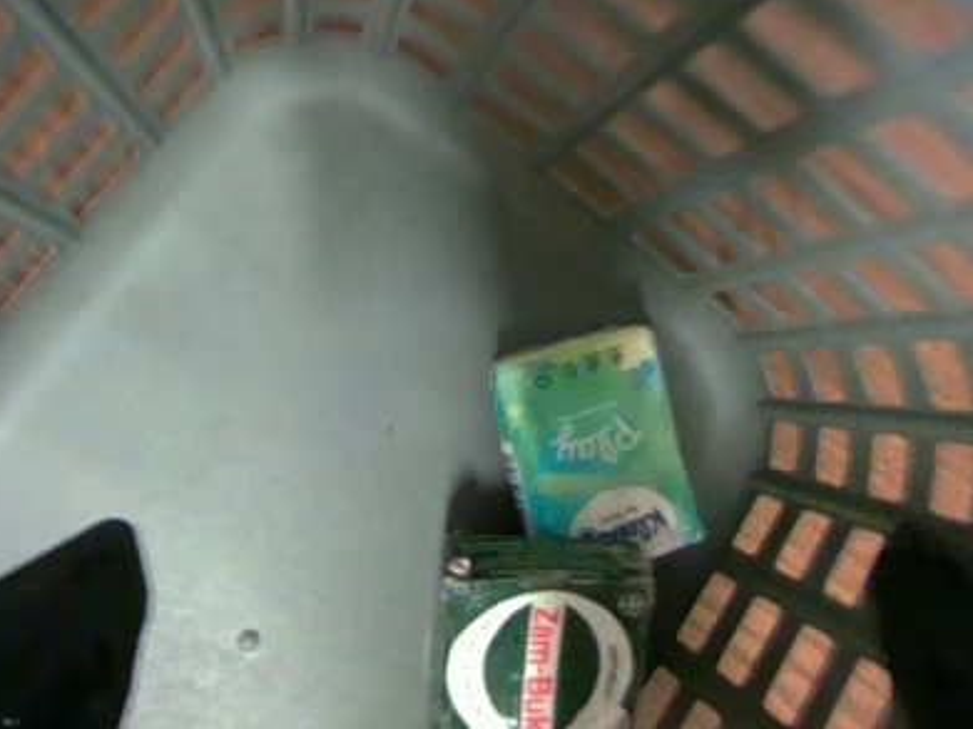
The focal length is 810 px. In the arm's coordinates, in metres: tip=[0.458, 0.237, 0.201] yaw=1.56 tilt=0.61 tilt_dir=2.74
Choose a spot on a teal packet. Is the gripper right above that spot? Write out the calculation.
Teal packet: pixel (583, 416)
Spot straight below the gripper: (358, 433)
Offset right in the picture ≈ 0.069 m
Offset up in the picture ≈ 0.008 m
Picture right, in the arm's axes = (cos(yaw), sin(yaw)) = (cos(1.56), sin(1.56)) = (0.011, 1.000)
Picture up, in the arm's axes = (-sin(yaw), cos(yaw)) = (-1.000, 0.011)
Move = offset right × picture right + offset up × picture up = 0.069 × (0.011, 1.000) + 0.008 × (-1.000, 0.011) = (-0.007, 0.069) m
Target = tip + move = (0.458, 0.237) + (-0.007, 0.069) = (0.451, 0.306) m
Distance to move = √((-0.007)² + 0.069²) = 0.069 m
Lined up (within 0.02 m)? 0.069 ≥ 0.02, so no
